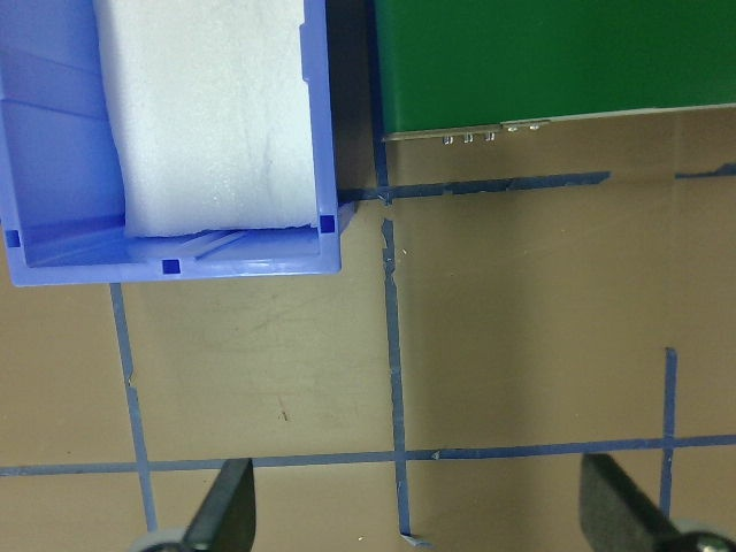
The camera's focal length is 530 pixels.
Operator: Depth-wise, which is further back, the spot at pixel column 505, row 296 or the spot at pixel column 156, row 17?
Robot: The spot at pixel column 505, row 296 is the farther one.
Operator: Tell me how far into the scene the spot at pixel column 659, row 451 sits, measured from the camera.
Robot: Maybe 48.0 cm.
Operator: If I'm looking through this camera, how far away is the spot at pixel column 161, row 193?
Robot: 41.5 cm or so.
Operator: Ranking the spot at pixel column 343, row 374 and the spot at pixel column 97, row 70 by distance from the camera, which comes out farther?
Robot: That would be the spot at pixel column 343, row 374.
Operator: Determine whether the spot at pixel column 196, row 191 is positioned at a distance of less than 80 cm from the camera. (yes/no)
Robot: yes
